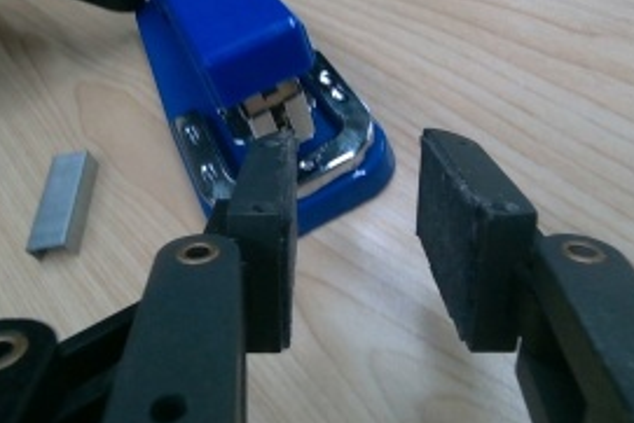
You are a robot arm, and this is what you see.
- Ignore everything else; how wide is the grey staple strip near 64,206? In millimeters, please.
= 14
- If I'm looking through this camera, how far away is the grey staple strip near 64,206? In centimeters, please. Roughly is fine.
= 16
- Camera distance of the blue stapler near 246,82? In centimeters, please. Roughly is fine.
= 11
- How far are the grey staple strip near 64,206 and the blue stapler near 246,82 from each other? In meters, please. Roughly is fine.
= 0.09
